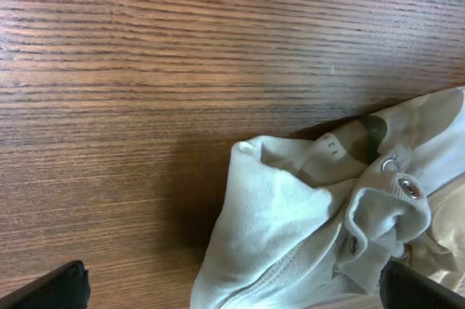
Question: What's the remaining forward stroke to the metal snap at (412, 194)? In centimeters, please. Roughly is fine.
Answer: 5

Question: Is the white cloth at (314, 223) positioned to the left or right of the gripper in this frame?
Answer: right

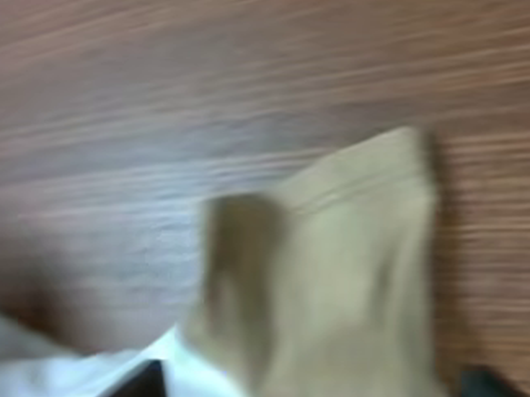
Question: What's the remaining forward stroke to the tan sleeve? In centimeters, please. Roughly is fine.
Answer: 6

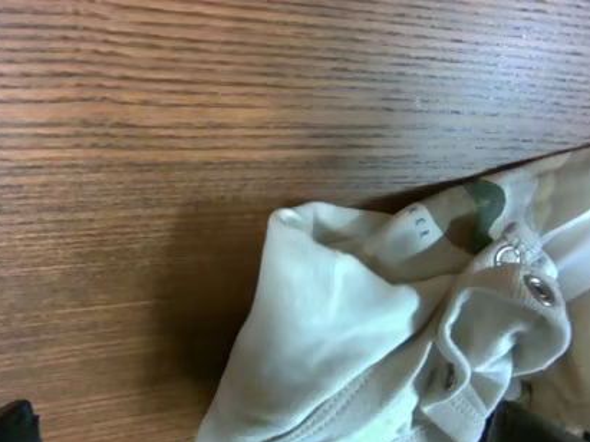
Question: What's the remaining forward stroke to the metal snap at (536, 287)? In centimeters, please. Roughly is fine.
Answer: 6

